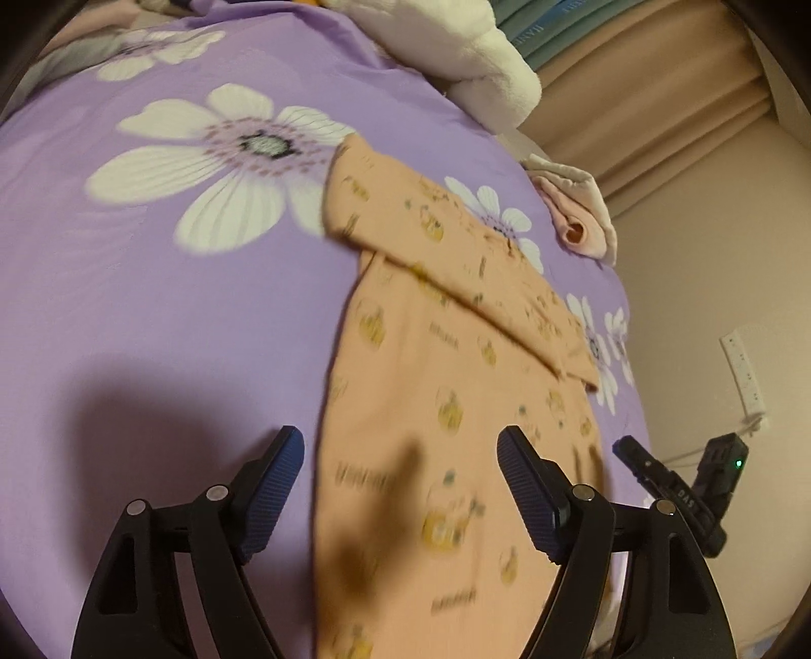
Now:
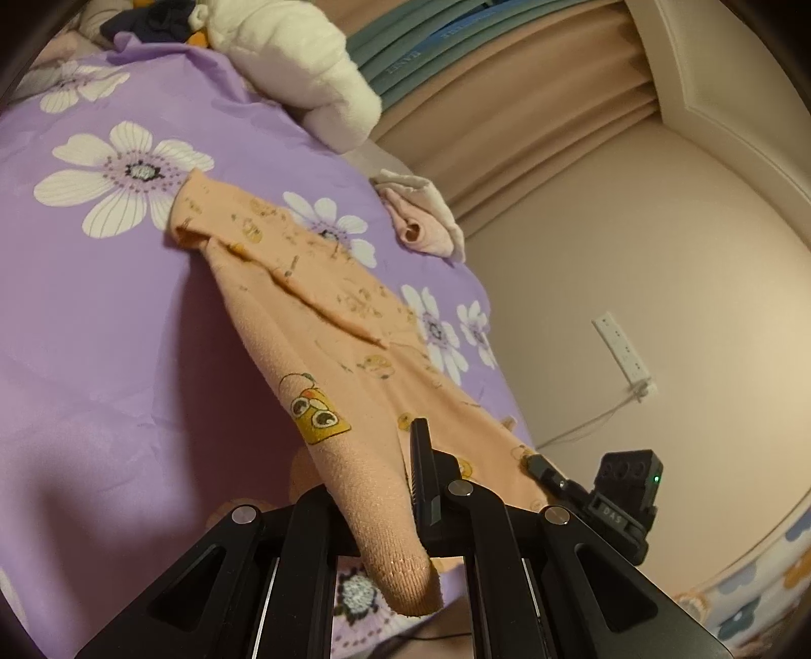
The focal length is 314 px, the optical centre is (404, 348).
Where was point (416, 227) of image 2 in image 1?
[578, 227]
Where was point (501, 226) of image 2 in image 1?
[632, 220]
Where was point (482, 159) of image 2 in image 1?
[614, 146]
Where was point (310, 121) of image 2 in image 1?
[460, 95]
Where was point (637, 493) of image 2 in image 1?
moved
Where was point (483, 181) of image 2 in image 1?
[615, 170]
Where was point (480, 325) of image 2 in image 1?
[621, 334]
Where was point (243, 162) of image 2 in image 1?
[393, 138]
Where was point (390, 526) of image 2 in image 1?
moved
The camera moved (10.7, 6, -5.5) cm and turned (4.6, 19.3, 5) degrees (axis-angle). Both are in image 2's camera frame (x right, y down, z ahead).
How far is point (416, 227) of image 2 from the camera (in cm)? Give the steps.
Same point in image 1: (578, 227)
Lens distortion: too large to triangulate
Estimated depth ≈ 70.0 cm
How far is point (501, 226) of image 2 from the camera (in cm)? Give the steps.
Same point in image 1: (632, 220)
Lens distortion: too large to triangulate
Estimated depth ≈ 165.8 cm
